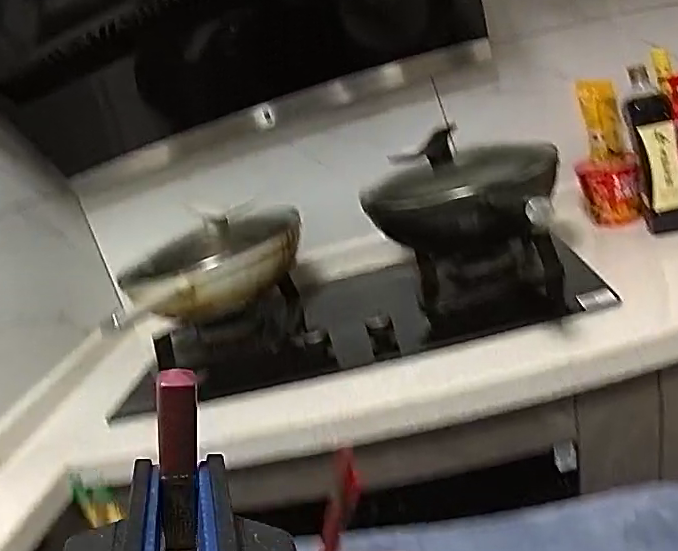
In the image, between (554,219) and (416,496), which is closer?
(416,496)

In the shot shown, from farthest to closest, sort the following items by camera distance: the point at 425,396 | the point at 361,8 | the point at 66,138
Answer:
the point at 66,138 > the point at 361,8 > the point at 425,396

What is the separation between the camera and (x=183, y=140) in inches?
45.71

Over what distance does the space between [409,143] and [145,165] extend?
0.530 meters

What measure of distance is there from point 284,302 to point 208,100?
40.0 cm

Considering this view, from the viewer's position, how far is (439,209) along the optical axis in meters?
0.834

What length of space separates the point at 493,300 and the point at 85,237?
0.867m

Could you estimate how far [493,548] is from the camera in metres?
0.518

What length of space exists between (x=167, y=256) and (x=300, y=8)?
480mm

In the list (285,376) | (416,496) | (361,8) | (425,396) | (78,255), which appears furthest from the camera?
(78,255)

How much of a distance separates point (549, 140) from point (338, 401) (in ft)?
2.437

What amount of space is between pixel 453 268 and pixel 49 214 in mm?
781

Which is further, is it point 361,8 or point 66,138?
point 66,138

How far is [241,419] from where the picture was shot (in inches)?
30.31

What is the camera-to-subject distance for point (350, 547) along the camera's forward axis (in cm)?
56.8

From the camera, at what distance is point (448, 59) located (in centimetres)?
109.3

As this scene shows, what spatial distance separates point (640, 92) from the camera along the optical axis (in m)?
0.892

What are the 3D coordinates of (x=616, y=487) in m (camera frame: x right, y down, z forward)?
(0.387, 0.265, 0.741)

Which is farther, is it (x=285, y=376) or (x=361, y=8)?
(x=361, y=8)

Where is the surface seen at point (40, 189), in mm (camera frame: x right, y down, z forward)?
(-587, -182, 1130)

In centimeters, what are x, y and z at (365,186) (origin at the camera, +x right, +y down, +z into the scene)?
(5.6, -17.7, 123.6)

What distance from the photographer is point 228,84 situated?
108.4cm

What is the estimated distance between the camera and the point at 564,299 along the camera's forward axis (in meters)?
0.817
